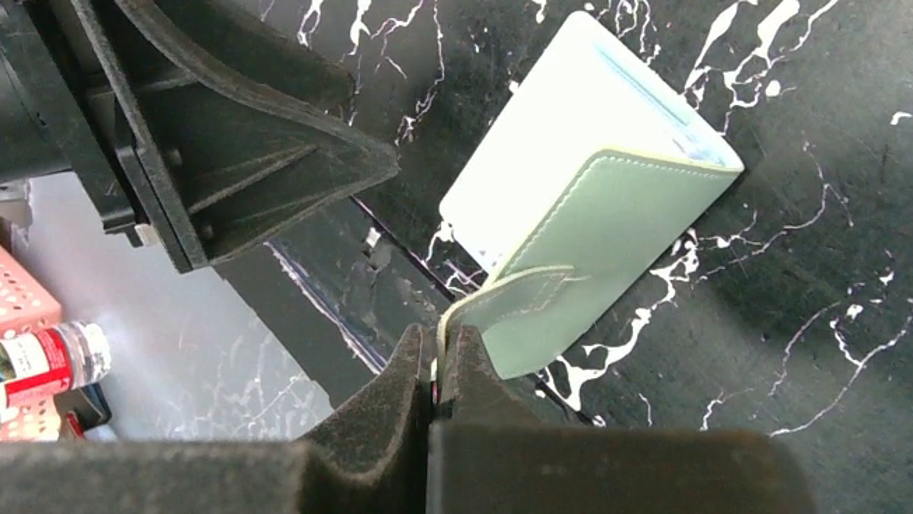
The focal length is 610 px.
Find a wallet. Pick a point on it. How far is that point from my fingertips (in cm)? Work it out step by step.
Where the fingertips would meet: pixel (443, 337), depth ≈ 14.9 cm
Wallet: pixel (600, 167), depth ≈ 15.3 cm
Ahead = object depth − fingertip depth = 15.3 − 14.9 = 0.4 cm
Right of the fingertips ≈ 3.9 cm
Down from the fingertips ≈ -4.2 cm
Distance = √(ahead² + right² + down²) = √(0.4² + 3.9² + (-4.2)²) = 5.7 cm
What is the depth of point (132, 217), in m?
0.195
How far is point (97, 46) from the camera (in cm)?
14.9
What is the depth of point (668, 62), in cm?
20.7
